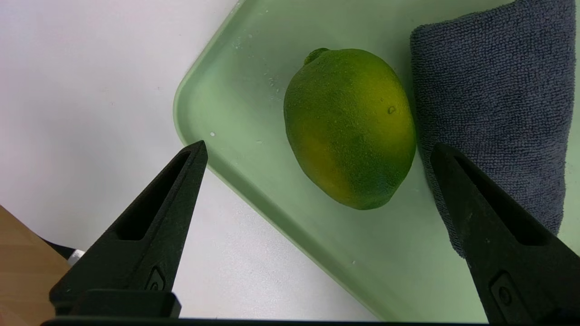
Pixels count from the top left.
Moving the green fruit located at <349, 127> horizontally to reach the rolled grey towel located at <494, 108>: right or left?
Right

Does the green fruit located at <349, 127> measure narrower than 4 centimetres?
Nope

